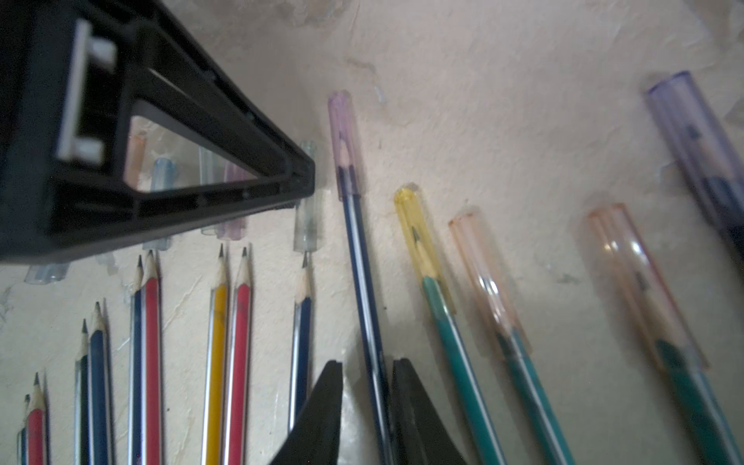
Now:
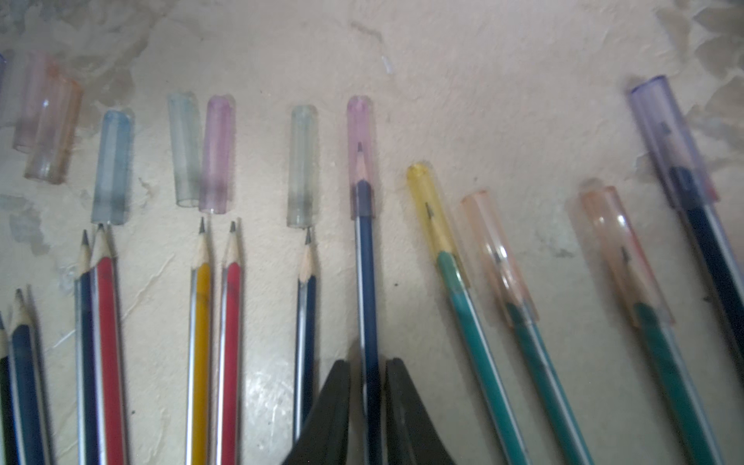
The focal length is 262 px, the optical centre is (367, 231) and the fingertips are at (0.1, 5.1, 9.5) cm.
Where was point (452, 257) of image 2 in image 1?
[435, 283]
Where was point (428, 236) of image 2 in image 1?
[415, 260]
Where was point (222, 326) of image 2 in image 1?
[232, 340]
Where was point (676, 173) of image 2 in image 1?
[710, 184]
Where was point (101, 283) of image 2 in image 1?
[148, 298]
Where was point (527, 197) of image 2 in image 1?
[523, 217]
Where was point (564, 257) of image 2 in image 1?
[568, 283]
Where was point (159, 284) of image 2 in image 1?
[189, 301]
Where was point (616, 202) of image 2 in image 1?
[627, 221]
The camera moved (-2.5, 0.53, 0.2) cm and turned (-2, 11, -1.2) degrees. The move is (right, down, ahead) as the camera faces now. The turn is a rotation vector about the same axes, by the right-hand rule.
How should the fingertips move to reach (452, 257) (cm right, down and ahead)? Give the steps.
In image 1: (435, 283)
Lens distortion: small
With the camera's turn undone = (435, 283) rotated by (2, -11, 1.2) degrees = (382, 273)
Disparity in x = 382 - 452 = -70 px
Pixels from centre = 382 - 367 = 15 px
Depth = (focal length * move right - pixels from centre * move ahead) / disparity = (262 * (-2.5) - 15 * 0.2) / (-70) = (-655 - 3) / (-70) = -658 / (-70) = 9.4 cm
Right of the camera = (x - centre x) * depth / focal length = (452 - 367) * 9.4 / 262 = 3.0 cm
Down from the camera = (y - centre y) * depth / focal length = (257 - 231) * 9.4 / 262 = 0.9 cm
Offset = (right, down, depth) - fingertips = (3.0, 0.9, 9.4) - (0.1, 5.1, 9.5) = (2.9, -4.2, -0.1) cm
Between the fingers? no
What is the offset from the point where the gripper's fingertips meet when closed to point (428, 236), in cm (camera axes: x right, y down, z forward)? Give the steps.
In image 1: (415, 260)
Lens distortion: small
With the camera's turn undone = (415, 260) rotated by (2, -11, 1.2) degrees = (364, 251)
Disparity in x = 364 - 428 = -64 px
Pixels from centre = 364 - 367 = -3 px
Depth = (focal length * move right - pixels from centre * move ahead) / disparity = (262 * (-2.5) - (-3) * 0.2) / (-64) = (-655 - (-0.6)) / (-64) = -654.4 / (-64) = 10.2 cm
Right of the camera = (x - centre x) * depth / focal length = (428 - 367) * 10.2 / 262 = 2.4 cm
Down from the camera = (y - centre y) * depth / focal length = (236 - 231) * 10.2 / 262 = 0.2 cm
Offset = (right, down, depth) - fingertips = (2.4, 0.2, 10.2) - (0.1, 5.1, 9.5) = (2.3, -4.9, 0.7) cm
Between the fingers? no
